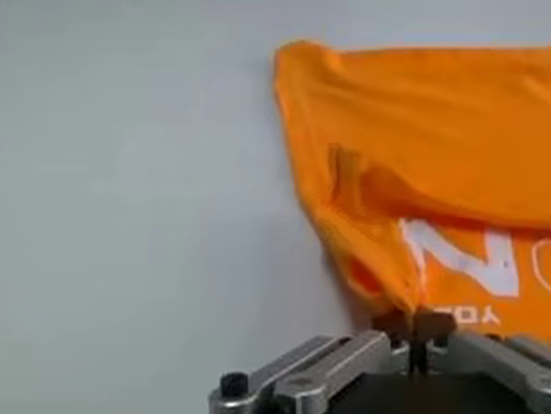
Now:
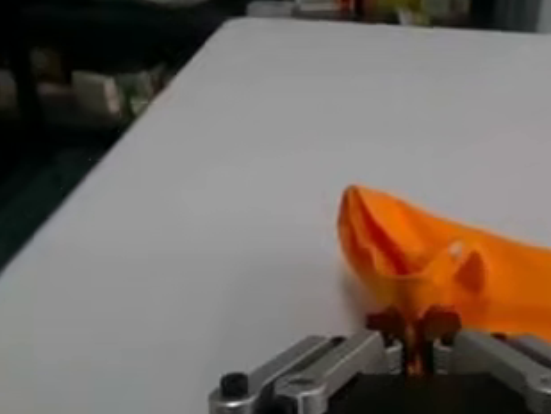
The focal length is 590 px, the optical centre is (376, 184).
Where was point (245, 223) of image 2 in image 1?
[30, 158]
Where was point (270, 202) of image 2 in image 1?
[56, 138]
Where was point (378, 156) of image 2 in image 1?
[167, 89]
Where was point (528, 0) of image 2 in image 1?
out of view
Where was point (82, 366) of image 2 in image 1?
out of view
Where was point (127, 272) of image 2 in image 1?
out of view
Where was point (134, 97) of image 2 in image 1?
out of view
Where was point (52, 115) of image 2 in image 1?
out of view
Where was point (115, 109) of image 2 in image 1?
out of view
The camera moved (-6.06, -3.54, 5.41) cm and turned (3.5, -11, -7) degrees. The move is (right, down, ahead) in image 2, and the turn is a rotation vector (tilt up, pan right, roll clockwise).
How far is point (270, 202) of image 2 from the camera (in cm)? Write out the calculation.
Same point in image 1: (56, 138)
Lens distortion: small
With the camera's turn undone = (56, 138) rotated by (-3.5, 11, 7) degrees = (196, 147)
Disparity in x = 196 − 270 = -74 px
Pixels from centre = 196 − 376 = -180 px
Depth = (focal length × move right − pixels from centre × move ahead) / disparity = (590 × (-6.06) − (-180) × 5.41) / (-74) = (-3575.4 − (-973.8)) / (-74) = -2601.6 / (-74) = 35.2 cm
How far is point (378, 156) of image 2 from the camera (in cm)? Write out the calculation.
Same point in image 1: (167, 89)
Lens distortion: small
With the camera's turn undone = (167, 89) rotated by (-3.5, 11, 7) degrees = (299, 112)
Disparity in x = 299 − 378 = -79 px
Pixels from centre = 299 − 376 = -77 px
Depth = (focal length × move right − pixels from centre × move ahead) / disparity = (590 × (-6.06) − (-77) × 5.41) / (-79) = (-3575.4 − (-416.57)) / (-79) = -3158.83 / (-79) = 40.0 cm
